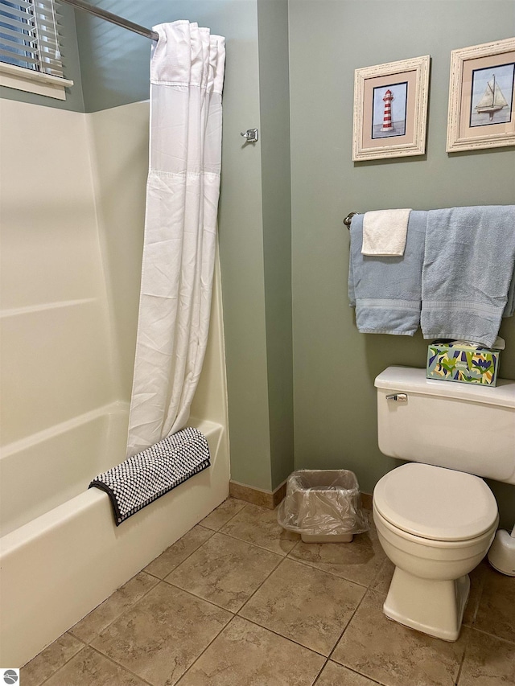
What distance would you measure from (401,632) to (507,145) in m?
1.62

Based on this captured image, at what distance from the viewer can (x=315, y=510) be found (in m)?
1.95

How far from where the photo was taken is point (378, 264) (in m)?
1.77

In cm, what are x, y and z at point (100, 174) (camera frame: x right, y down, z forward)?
(-74, -79, 223)

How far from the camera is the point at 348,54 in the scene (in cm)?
178

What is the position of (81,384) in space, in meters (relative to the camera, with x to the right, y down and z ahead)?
(-0.85, 0.20, 2.29)

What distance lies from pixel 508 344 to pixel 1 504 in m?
2.06

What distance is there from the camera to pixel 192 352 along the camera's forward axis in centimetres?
200

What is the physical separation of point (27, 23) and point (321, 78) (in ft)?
4.15

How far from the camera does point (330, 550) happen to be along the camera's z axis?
1.91m

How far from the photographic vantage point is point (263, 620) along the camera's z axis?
1.58 meters

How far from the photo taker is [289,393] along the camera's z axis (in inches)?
86.6

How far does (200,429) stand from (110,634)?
860 mm

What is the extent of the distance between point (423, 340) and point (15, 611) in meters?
1.64

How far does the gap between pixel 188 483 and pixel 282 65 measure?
172 cm

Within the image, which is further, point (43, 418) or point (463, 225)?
point (43, 418)

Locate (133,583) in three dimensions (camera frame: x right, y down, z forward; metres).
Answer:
(-0.46, 0.89, 1.76)

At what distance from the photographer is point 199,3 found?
5.96 ft

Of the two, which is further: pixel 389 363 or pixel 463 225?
pixel 389 363

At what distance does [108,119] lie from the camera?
213cm
